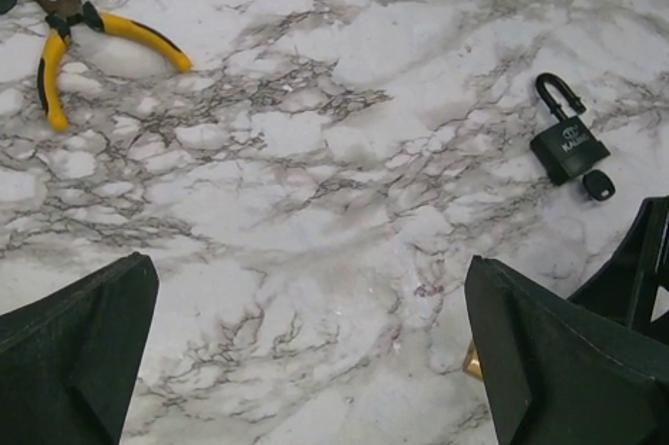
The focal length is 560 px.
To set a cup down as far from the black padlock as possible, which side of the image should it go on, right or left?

Left

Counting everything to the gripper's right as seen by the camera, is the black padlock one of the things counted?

Yes

